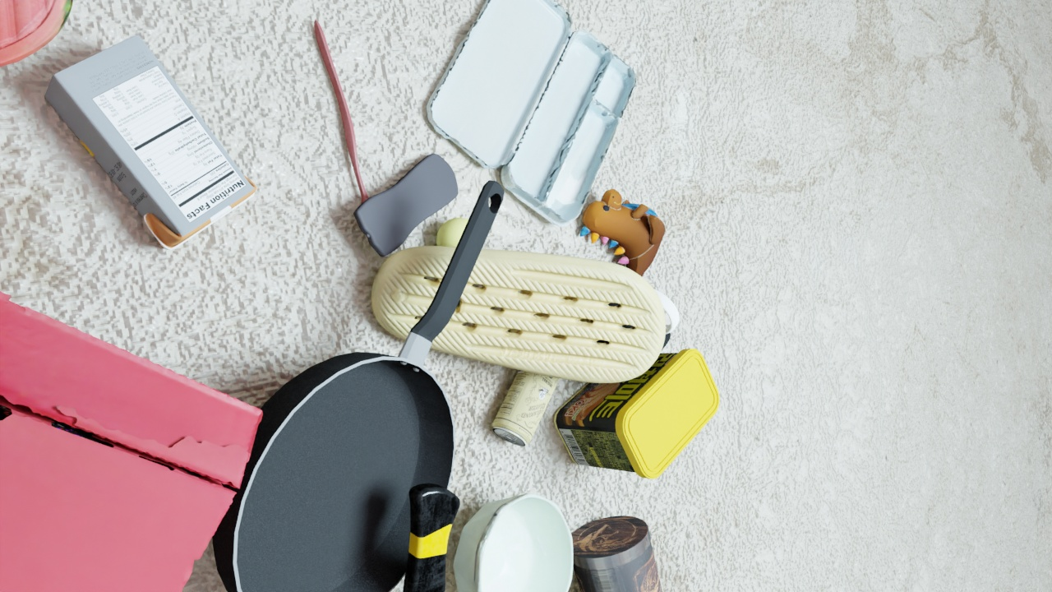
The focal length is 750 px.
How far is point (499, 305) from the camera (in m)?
0.625
